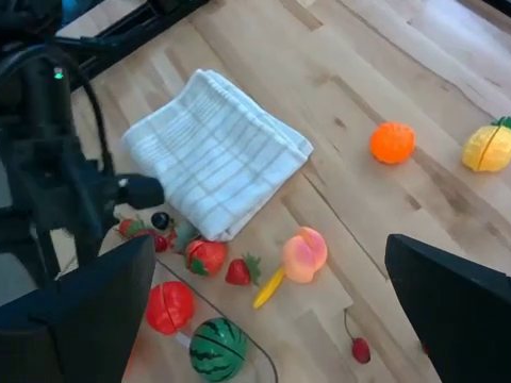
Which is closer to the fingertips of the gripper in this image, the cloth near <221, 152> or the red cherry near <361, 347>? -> red cherry
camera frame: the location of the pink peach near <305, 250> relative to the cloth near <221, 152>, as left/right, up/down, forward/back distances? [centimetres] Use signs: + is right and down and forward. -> 9.9, 11.8, -9.4
